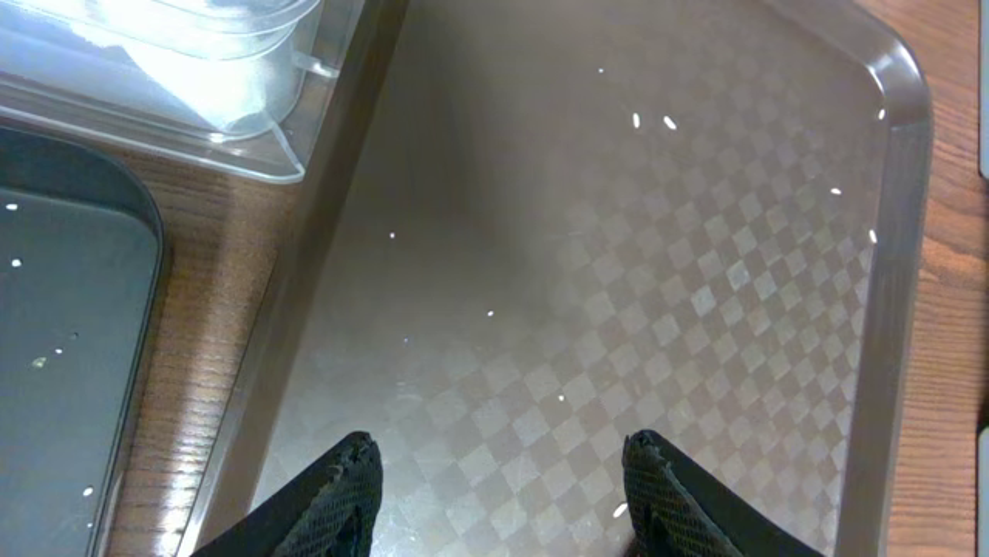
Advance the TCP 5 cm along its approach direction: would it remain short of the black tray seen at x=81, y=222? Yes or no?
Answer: yes
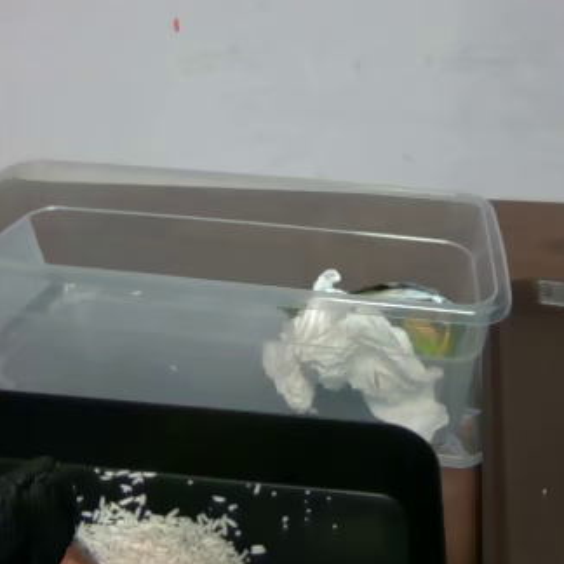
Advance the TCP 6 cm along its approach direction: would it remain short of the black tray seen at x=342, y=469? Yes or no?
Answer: yes
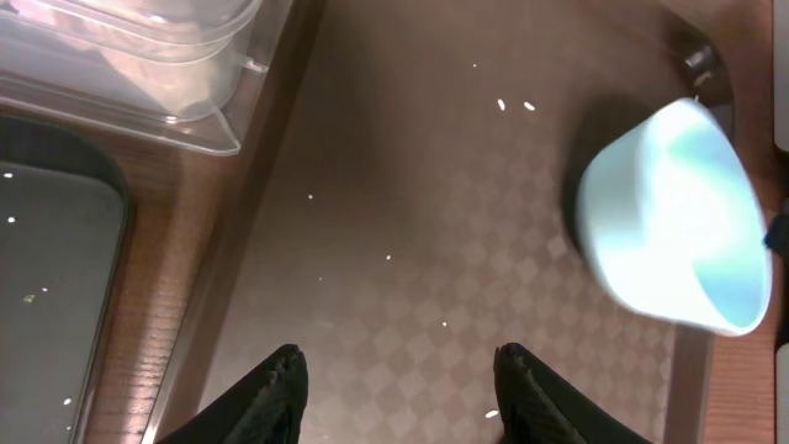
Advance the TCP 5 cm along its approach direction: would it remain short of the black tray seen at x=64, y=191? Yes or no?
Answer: yes
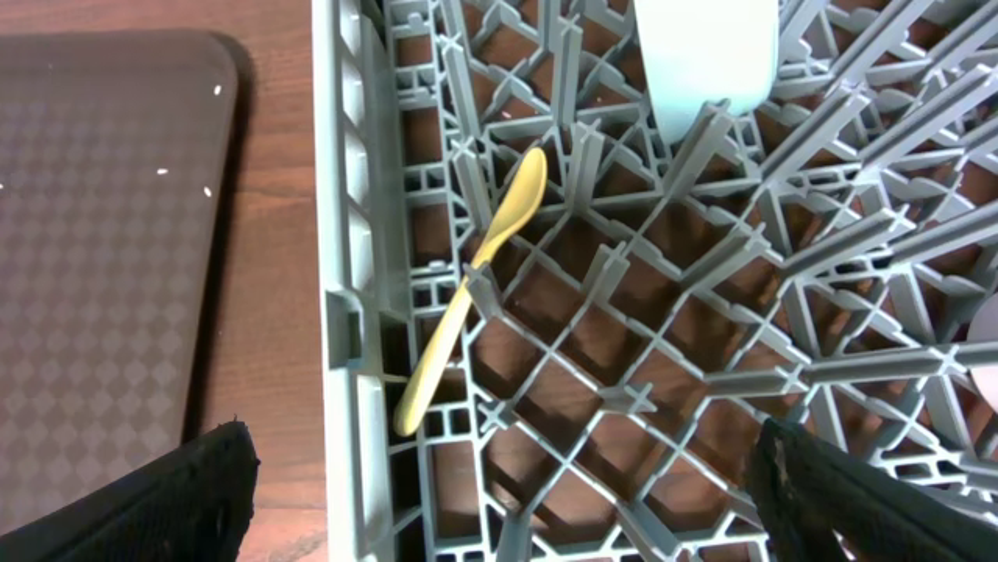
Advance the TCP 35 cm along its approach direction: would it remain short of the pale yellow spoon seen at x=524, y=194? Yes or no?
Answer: no
